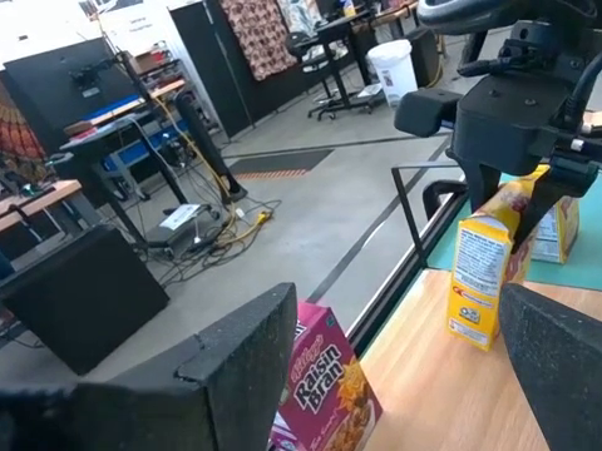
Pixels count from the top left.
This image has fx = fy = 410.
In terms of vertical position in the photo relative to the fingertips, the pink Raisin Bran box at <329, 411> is further down.
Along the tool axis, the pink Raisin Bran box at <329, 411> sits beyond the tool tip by 5 inches.
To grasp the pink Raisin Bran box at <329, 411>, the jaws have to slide left.
